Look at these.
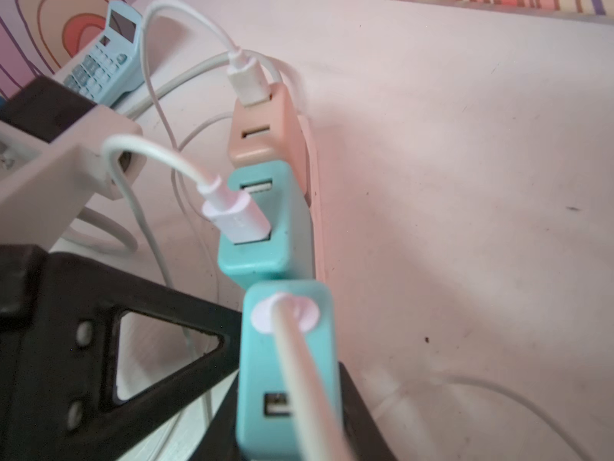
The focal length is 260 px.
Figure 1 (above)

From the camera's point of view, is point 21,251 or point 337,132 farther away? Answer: point 337,132
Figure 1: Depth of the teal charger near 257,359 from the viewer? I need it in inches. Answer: 2.7
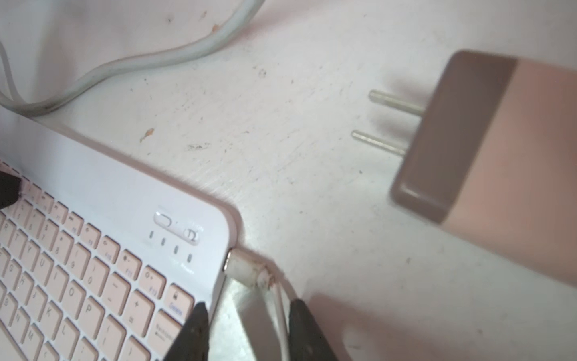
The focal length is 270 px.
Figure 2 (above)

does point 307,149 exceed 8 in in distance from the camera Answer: no
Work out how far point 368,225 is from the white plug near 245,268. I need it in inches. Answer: 1.8
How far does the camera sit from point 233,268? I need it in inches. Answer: 4.1
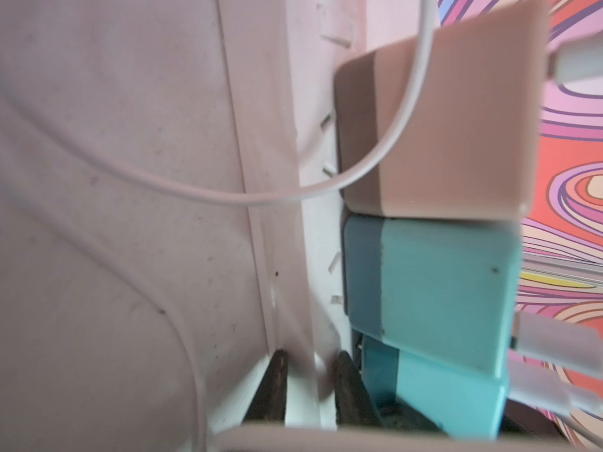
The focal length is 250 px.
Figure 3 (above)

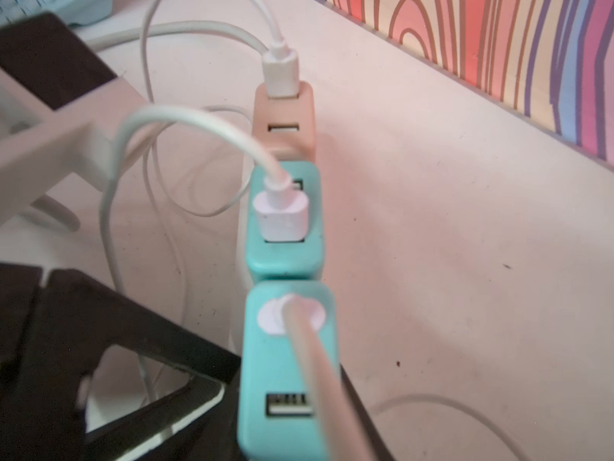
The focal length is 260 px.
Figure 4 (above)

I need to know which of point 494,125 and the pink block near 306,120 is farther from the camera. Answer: point 494,125
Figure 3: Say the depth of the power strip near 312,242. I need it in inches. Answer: 3.2
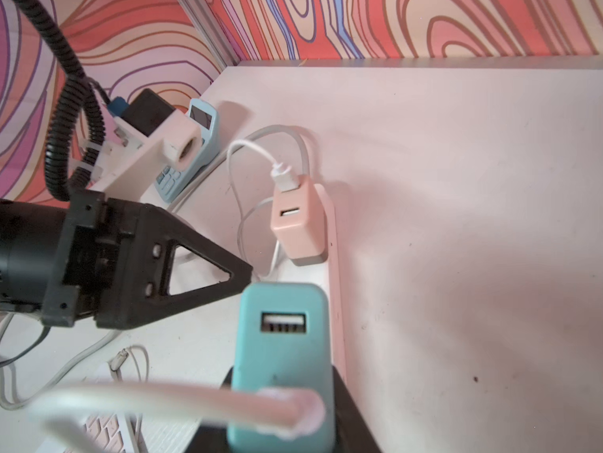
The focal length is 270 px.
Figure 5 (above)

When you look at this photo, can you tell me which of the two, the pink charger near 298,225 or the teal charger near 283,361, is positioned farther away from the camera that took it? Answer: pink charger
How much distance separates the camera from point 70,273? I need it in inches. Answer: 5.1
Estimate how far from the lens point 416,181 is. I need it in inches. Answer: 8.7
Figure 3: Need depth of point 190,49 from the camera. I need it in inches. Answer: 2.6
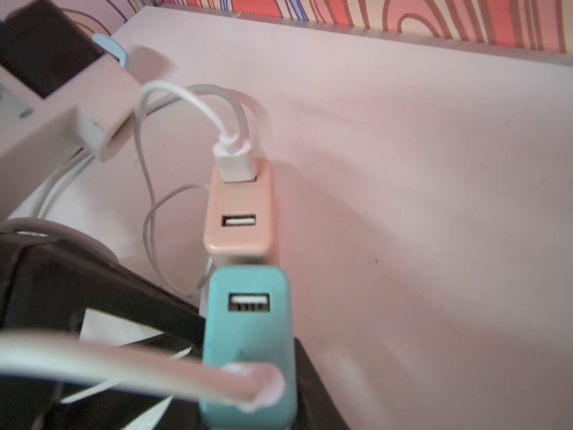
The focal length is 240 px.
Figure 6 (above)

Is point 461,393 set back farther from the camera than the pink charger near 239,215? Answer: yes
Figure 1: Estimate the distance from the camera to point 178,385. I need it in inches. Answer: 3.7
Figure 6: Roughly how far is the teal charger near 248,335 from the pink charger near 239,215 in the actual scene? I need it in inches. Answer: 1.5
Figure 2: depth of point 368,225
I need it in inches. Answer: 3.8
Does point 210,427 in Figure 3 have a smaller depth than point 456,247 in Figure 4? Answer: yes
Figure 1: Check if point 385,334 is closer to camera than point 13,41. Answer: yes
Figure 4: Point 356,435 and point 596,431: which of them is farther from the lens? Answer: point 596,431
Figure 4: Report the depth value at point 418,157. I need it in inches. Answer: 7.9
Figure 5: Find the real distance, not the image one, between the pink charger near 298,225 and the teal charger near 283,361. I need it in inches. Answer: 4.1
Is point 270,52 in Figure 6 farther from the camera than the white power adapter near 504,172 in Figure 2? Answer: yes
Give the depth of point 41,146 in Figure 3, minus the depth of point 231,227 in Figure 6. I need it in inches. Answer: -1.6
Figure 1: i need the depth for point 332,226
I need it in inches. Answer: 6.4
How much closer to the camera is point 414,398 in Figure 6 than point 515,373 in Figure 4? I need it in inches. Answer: 1.0
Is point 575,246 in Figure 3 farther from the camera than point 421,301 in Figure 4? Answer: yes
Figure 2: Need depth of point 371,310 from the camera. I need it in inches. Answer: 3.7
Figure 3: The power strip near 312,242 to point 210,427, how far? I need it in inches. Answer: 2.6
